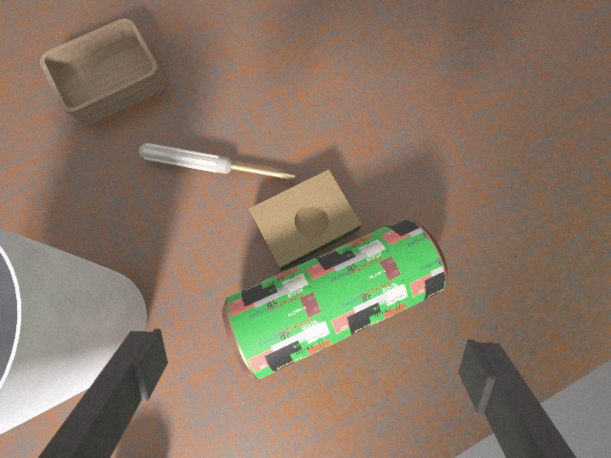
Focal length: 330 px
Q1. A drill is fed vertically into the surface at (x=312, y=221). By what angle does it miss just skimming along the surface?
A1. 90°

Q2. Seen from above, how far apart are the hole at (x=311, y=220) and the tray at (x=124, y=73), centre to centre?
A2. 0.208 meters

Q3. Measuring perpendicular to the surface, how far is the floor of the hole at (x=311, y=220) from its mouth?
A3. 0.006 meters

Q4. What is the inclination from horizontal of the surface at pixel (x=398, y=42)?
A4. 0°

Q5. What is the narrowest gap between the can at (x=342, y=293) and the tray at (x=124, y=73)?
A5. 0.181 meters

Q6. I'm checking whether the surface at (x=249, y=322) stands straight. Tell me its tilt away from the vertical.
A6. 77°

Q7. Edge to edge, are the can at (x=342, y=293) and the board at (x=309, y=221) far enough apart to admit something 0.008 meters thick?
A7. no

